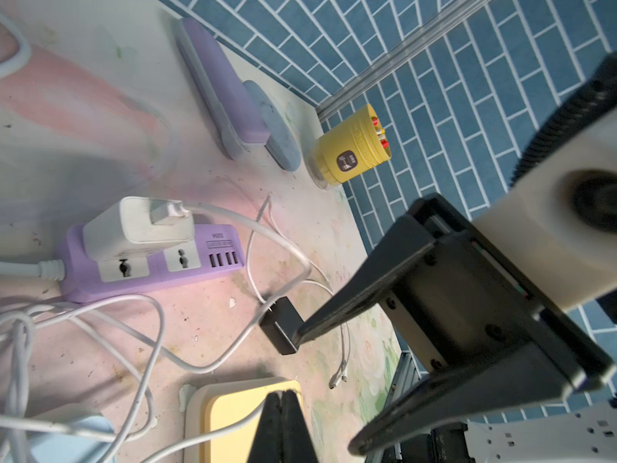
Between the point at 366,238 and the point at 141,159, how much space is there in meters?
0.656

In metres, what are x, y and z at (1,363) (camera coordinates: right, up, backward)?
(-0.176, -0.070, -0.126)

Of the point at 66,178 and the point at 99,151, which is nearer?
the point at 66,178

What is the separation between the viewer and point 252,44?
49.5 cm

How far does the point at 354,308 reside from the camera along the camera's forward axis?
0.149 metres

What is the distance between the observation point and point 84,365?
0.156 m

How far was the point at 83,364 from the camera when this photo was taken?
156 mm

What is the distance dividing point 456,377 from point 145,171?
0.935ft

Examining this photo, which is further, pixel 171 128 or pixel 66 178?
pixel 171 128

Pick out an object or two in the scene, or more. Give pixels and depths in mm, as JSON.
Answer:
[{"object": "white charger", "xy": [137, 230], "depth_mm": 136}, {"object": "purple power strip", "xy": [159, 273], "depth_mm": 193}]

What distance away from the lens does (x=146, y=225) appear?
14.0cm

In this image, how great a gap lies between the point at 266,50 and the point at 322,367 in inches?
21.74

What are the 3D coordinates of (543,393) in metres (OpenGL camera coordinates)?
(0.085, -0.055, -0.101)

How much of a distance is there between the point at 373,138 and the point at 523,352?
1.503 feet

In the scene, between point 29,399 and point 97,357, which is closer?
point 29,399

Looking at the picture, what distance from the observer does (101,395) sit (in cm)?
15.9

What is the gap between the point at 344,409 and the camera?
403 millimetres

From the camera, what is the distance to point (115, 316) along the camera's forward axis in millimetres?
182
